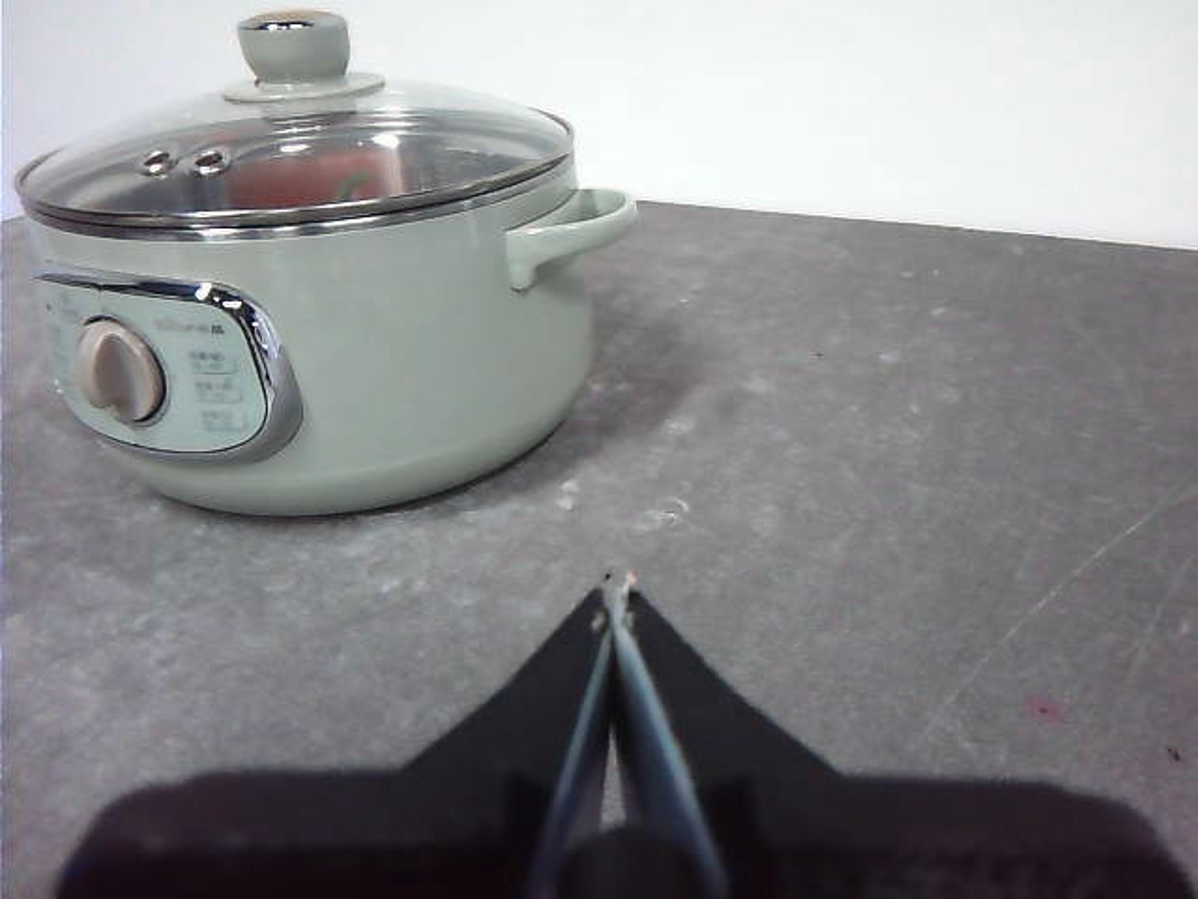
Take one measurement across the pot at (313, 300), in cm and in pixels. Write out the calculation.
True size ≈ 20.8 cm
Opposite edges: (211, 95), (467, 479)
Apparent size = sqrt((467 - 211)^2 + (479 - 95)^2) = 462 px
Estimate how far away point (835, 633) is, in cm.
30.8
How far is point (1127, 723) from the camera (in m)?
0.271
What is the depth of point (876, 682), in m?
0.288
